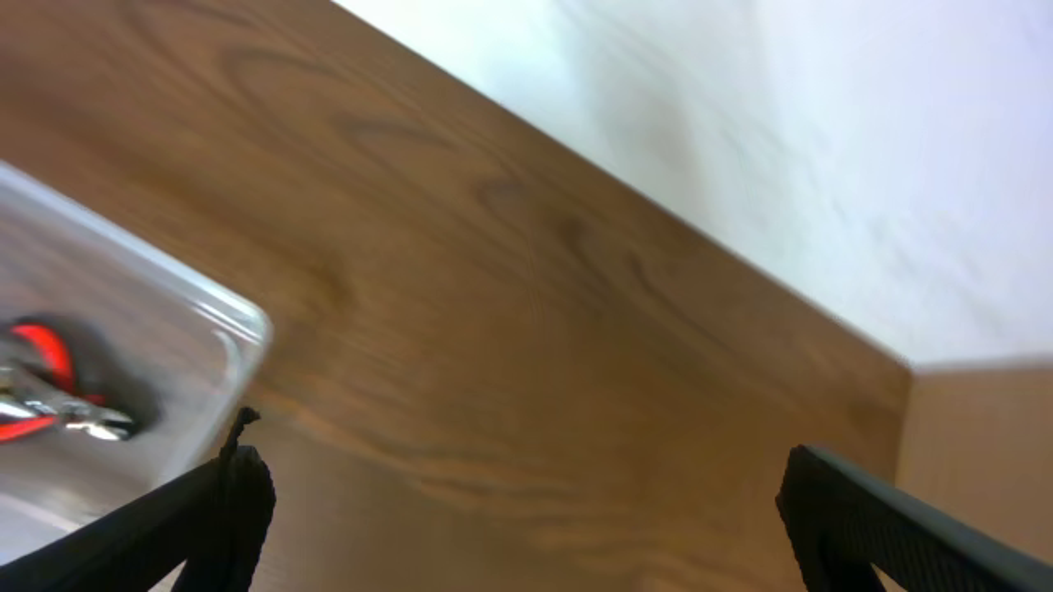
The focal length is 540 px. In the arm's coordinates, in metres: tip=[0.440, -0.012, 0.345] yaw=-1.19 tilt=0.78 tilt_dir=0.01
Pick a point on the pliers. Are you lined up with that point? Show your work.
Pliers: at (45, 403)
Spot straight below the gripper: (371, 458)
Error right in the picture ≈ -0.216 m
Error up in the picture ≈ 0.035 m
Picture right, in the arm's axes = (cos(yaw), sin(yaw)) = (cos(-1.19), sin(-1.19)) = (0.372, -0.928)
Picture up, in the arm's axes = (-sin(yaw), cos(yaw)) = (0.928, 0.372)
Move = error right × picture right + error up × picture up = -0.216 × (0.372, -0.928) + 0.035 × (0.928, 0.372) = (-0.048, 0.213) m
Goal = tip + move = (0.440, -0.012) + (-0.048, 0.213) = (0.392, 0.201) m
Distance to move = √((-0.048)² + 0.213²) = 0.218 m
Lined up (within 0.02 m)? 0.218 ≥ 0.02, so no
